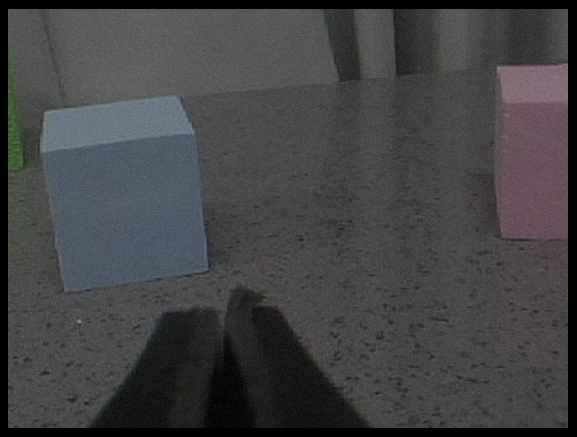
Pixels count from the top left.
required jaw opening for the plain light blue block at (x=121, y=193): 6.0 centimetres.
